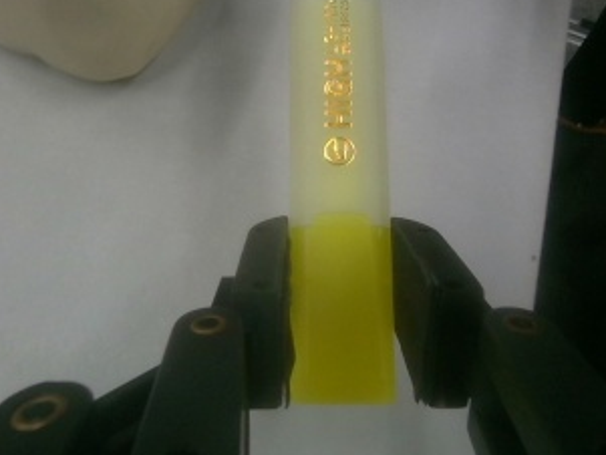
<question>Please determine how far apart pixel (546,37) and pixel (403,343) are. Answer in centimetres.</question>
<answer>18.1cm.</answer>
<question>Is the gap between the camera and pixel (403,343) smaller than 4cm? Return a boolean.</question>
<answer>False</answer>
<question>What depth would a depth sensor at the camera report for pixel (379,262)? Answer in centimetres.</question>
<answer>8.4cm.</answer>
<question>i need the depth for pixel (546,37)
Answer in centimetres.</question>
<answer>19.6cm.</answer>
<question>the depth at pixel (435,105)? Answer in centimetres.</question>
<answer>17.4cm.</answer>
